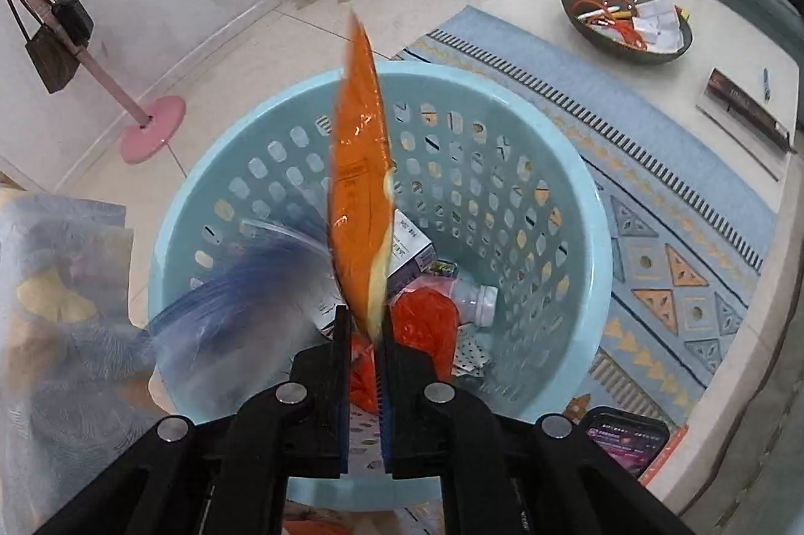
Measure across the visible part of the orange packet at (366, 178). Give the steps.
Actual size ≈ 1.7 cm
Edges: (333, 177), (392, 180)
Apparent size = √((392 − 333)² + (180 − 177)²) = 59 px
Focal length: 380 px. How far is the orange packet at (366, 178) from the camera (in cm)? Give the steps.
Depth = focal length × actual size ÷ apparent size = 380 × 1.7 ÷ 59 = 10.9 cm
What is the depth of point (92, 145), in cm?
143.2
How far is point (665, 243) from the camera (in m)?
0.36
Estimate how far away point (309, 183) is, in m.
0.32
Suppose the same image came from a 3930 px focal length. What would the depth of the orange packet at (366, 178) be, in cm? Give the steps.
Depth = focal length × actual size ÷ apparent size = 3930 × 1.7 ÷ 59 = 113.2 cm
